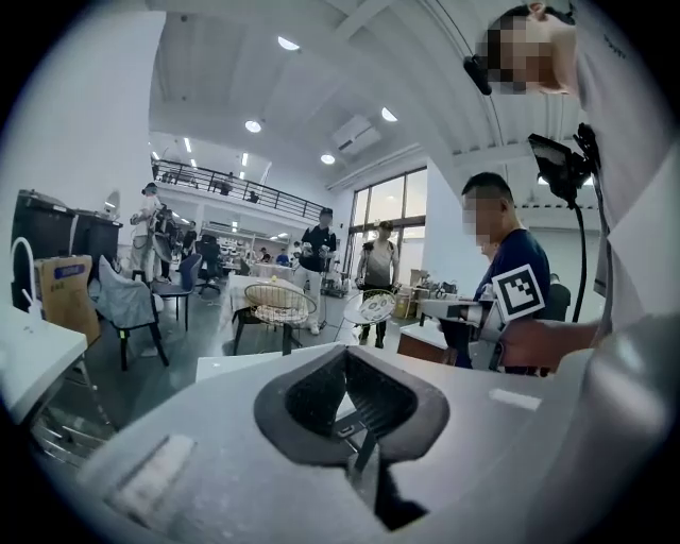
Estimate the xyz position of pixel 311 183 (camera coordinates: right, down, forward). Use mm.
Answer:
(-1384, -3878, 6752)

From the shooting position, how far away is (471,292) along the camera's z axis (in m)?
2.789

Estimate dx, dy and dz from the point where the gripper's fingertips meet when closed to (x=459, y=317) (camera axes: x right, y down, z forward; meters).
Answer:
(0.186, 0.028, 0.116)

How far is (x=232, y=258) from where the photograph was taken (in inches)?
206.27

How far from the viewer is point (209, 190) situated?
461.8cm

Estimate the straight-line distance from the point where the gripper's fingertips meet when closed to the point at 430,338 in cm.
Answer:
133.2

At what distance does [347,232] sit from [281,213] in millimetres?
2834

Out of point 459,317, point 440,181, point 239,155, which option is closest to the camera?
point 459,317

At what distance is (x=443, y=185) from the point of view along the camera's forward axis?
3.524m

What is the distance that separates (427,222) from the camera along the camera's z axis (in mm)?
3826

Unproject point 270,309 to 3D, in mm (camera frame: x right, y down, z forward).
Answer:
(-601, 349, 1254)

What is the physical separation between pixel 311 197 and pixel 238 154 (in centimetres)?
362.8

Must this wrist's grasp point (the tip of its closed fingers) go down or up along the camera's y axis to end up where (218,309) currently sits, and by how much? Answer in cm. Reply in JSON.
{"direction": "down", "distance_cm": 62.1}

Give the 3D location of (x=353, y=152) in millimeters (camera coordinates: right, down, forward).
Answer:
(401, -4204, 5076)

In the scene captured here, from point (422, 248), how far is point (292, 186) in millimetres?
5700

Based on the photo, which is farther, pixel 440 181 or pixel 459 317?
pixel 440 181

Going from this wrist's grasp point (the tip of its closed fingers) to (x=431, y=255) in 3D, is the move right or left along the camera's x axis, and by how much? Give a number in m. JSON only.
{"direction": "right", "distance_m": 2.199}

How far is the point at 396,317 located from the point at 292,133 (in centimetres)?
686.7

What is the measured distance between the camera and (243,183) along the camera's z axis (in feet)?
17.539

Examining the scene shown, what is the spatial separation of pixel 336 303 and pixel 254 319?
301.1 centimetres

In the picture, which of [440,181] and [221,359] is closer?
[221,359]

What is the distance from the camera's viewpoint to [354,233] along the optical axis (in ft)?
21.029

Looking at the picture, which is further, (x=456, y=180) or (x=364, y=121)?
(x=364, y=121)

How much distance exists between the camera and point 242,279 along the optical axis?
1.394 metres

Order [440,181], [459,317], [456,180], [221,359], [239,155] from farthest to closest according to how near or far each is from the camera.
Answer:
[239,155]
[440,181]
[456,180]
[221,359]
[459,317]

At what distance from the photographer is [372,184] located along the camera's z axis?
6094mm

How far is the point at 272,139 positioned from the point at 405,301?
23.177 feet
